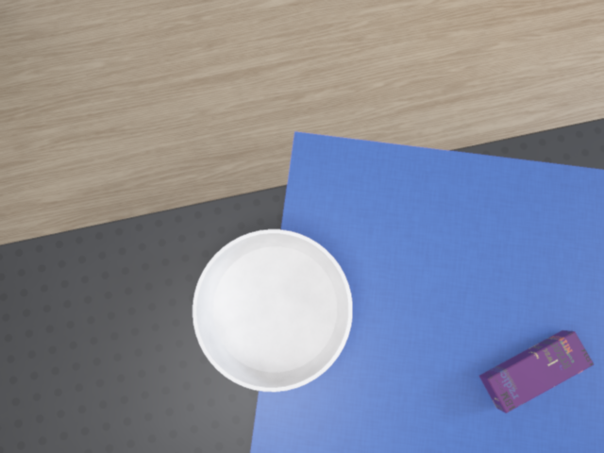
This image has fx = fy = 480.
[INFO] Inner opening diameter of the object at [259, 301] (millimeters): 119 millimeters
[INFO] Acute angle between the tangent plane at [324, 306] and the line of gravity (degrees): 90°
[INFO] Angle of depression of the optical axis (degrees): 81°
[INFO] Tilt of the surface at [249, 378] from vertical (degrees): 7°
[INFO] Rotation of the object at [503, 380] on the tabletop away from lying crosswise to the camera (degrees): 27°
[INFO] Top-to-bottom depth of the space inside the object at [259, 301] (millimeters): 37 millimeters
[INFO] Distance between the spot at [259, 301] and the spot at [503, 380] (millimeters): 209 millimeters
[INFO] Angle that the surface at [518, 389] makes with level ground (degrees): 0°
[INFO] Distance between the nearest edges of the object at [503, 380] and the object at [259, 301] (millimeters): 119 millimeters
